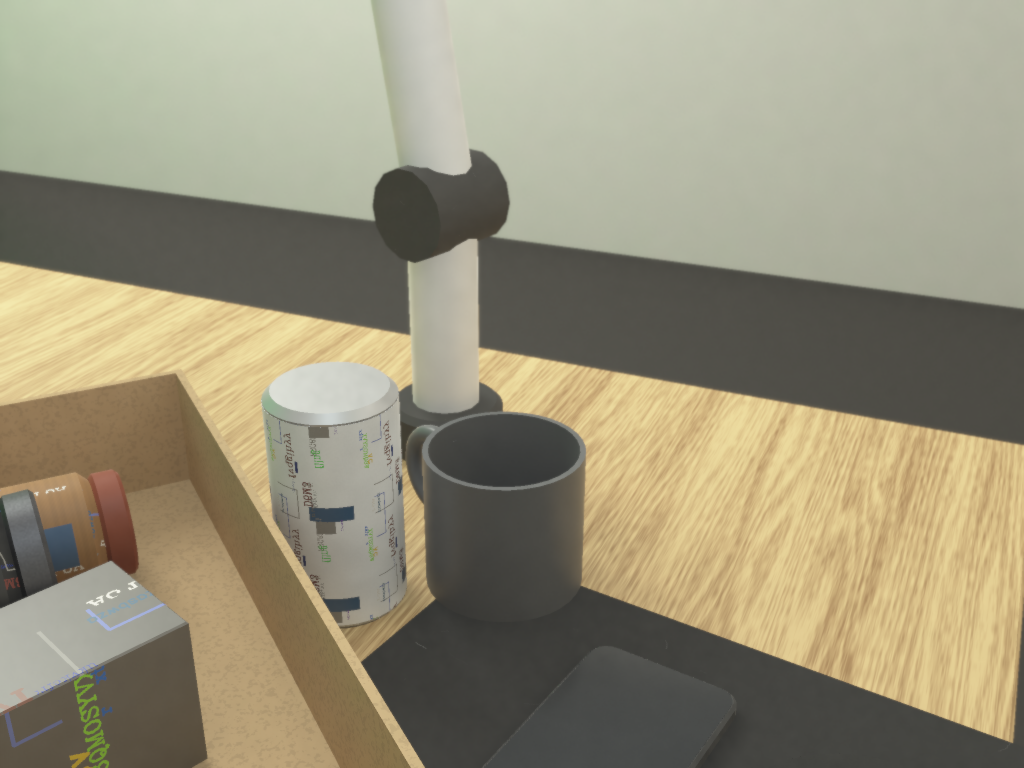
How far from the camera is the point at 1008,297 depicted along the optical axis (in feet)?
8.872

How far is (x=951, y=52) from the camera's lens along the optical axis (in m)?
2.546

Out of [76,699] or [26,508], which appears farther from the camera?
[26,508]

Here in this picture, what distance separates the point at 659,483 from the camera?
73.0 centimetres

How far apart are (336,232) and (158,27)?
0.790 m

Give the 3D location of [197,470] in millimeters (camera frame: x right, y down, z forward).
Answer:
(-184, 51, 693)

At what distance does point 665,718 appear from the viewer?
52.6 cm

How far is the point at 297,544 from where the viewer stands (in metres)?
0.577

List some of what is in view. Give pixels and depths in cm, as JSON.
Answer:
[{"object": "can", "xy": [340, 484], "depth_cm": 55.8}]

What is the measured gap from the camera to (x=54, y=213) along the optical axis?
3.335 m

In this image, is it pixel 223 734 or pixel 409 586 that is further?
pixel 409 586

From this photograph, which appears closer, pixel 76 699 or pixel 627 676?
pixel 76 699

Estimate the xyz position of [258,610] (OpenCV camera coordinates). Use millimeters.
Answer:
(-130, 116, 605)

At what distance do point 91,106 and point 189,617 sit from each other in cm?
324.0

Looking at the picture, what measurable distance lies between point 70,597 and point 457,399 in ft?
0.973

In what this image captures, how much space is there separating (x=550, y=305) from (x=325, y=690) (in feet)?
7.339

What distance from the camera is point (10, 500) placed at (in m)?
0.525

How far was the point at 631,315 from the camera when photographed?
2657 millimetres
